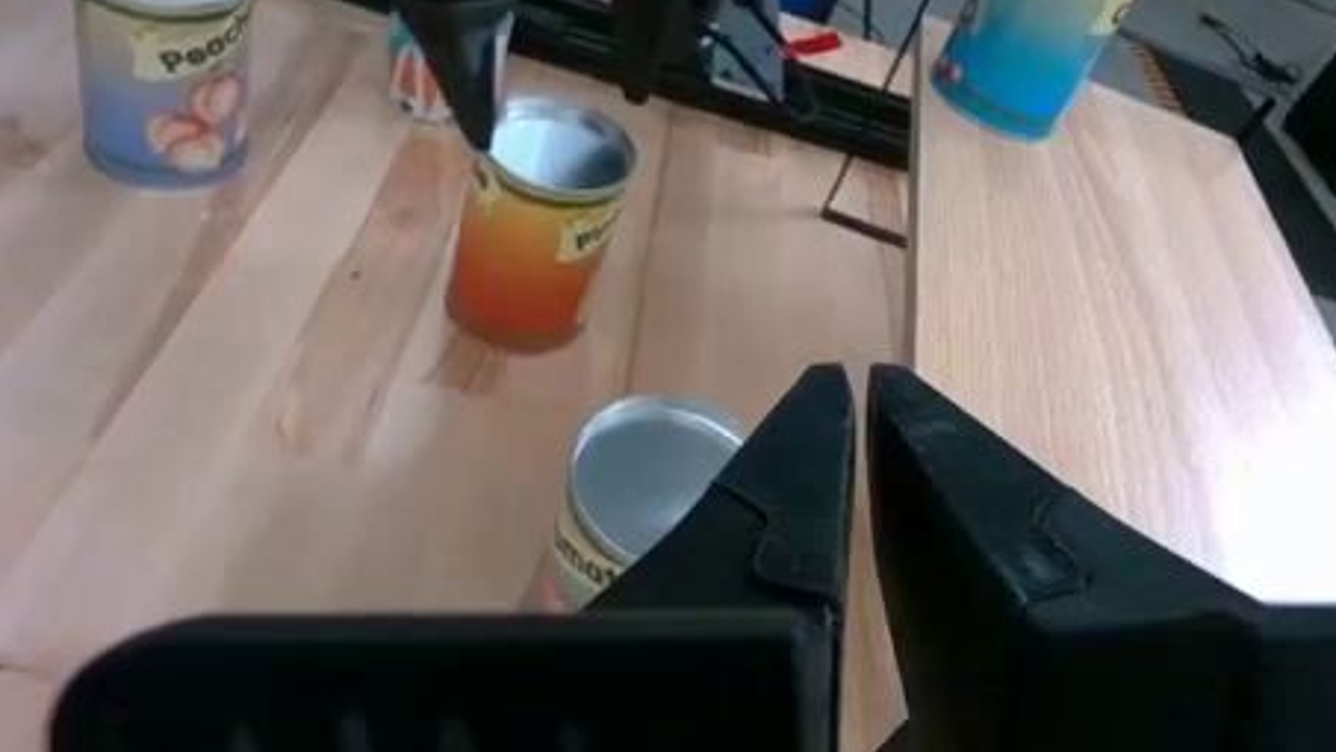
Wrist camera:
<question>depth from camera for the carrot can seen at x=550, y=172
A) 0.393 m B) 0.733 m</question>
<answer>A) 0.393 m</answer>
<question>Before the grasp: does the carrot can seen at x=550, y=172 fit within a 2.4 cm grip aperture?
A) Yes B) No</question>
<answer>B) No</answer>
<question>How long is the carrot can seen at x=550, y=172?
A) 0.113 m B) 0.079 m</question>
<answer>A) 0.113 m</answer>
